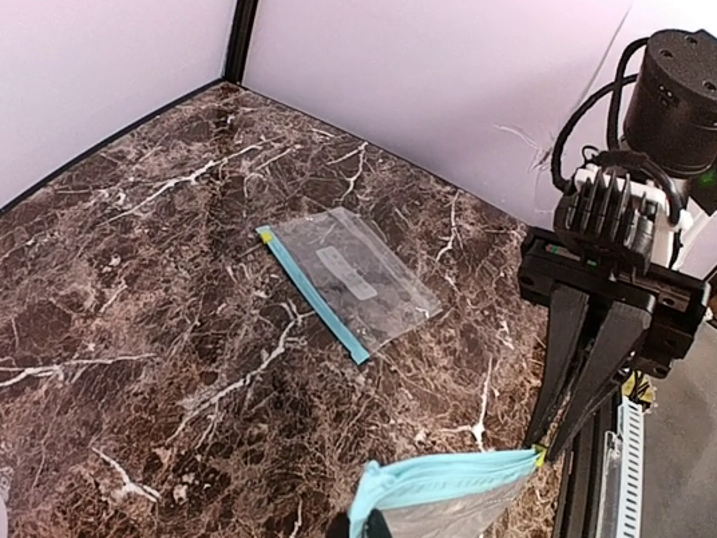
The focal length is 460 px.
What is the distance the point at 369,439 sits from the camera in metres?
0.399

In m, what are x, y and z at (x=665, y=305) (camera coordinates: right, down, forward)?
(0.150, 0.017, 0.189)

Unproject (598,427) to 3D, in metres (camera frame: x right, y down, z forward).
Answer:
(0.292, 0.189, 0.481)

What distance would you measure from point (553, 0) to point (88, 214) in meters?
0.703

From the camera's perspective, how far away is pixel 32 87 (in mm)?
424

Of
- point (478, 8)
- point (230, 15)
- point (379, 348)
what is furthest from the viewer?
point (230, 15)

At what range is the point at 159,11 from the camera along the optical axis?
565 mm

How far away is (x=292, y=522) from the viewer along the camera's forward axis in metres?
0.326

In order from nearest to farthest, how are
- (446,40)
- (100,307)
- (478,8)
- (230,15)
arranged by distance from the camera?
(100,307), (478,8), (446,40), (230,15)

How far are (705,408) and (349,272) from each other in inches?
23.95

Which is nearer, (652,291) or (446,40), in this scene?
(652,291)

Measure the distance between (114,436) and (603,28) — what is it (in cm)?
79.7

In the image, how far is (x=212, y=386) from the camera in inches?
15.29

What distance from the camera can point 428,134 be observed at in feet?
2.569

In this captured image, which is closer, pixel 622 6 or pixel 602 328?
pixel 602 328

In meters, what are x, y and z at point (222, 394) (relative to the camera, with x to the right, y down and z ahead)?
(-0.121, 0.111, 0.386)

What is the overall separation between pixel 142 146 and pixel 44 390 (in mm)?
383

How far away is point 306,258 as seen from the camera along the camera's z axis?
0.526 metres

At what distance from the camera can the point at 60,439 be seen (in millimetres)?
306

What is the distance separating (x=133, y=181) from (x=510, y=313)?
20.30 inches

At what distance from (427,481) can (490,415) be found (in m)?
0.378

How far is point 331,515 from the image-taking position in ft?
1.113

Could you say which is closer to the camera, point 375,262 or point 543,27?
point 375,262
